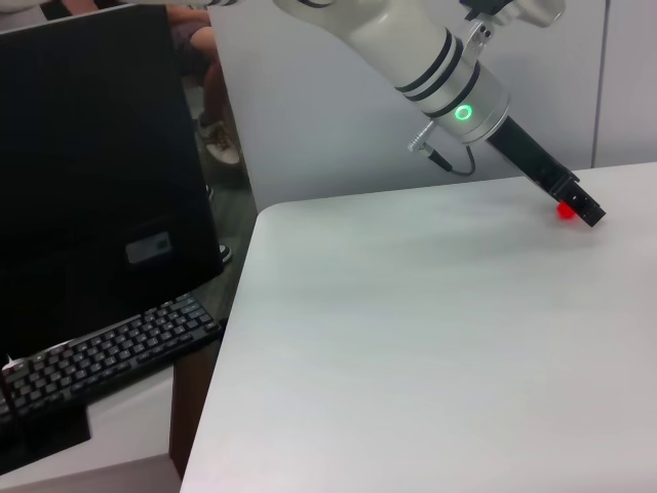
| keyboard (x, y) | <102, 354> |
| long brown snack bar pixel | long brown snack bar not visible |
| the black monitor at <98, 164> distance from viewpoint | 0.643 metres |
